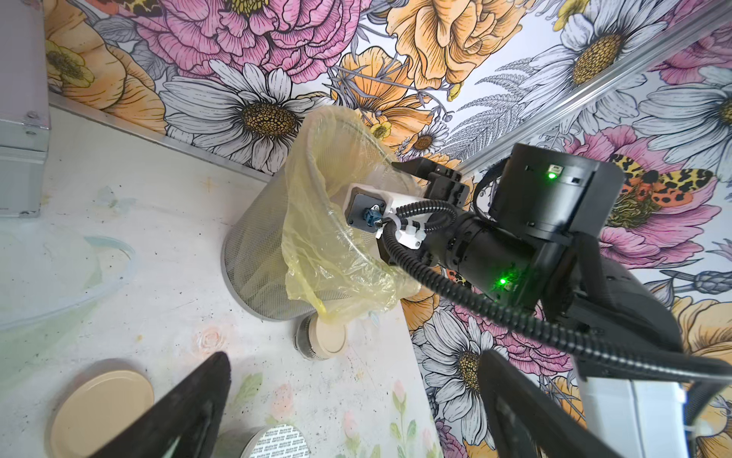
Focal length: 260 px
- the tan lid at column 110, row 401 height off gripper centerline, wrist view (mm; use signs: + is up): -197
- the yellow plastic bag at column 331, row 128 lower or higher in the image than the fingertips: higher
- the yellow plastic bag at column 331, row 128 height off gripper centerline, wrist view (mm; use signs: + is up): 29
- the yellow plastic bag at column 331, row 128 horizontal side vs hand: left
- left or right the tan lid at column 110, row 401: left
